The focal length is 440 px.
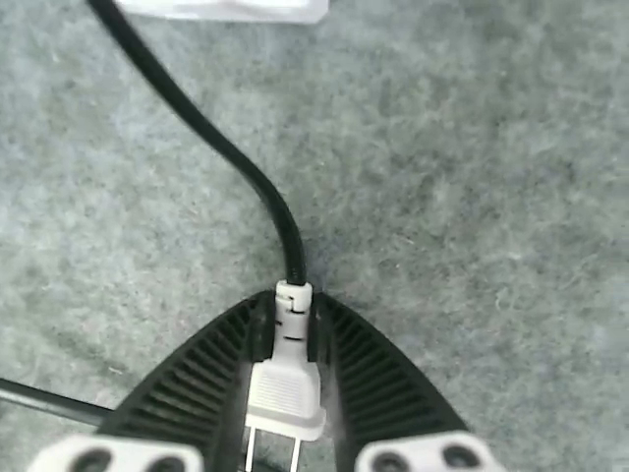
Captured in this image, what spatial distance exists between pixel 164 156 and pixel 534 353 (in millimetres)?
111

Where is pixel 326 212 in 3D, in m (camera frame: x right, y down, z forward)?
(0.001, -0.006, 0.112)

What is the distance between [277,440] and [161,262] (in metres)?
0.06

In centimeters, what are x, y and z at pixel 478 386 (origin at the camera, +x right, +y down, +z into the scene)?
(4.4, 4.3, 12.7)

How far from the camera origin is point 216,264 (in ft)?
0.38

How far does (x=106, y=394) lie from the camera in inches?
5.03

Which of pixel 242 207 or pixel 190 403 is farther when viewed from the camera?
pixel 242 207

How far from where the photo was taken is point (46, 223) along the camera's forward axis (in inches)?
4.47

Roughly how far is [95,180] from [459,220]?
0.300 ft

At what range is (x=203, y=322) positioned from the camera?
0.12 m

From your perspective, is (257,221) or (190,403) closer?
(190,403)

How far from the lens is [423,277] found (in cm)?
11.7

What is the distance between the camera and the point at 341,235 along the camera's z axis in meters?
0.11

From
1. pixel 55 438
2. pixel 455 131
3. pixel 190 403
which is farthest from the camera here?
pixel 55 438

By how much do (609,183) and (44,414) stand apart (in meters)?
0.17

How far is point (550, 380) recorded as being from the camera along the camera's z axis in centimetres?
12.6

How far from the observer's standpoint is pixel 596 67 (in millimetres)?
102

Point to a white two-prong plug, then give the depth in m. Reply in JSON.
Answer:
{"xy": [285, 388], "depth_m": 0.121}
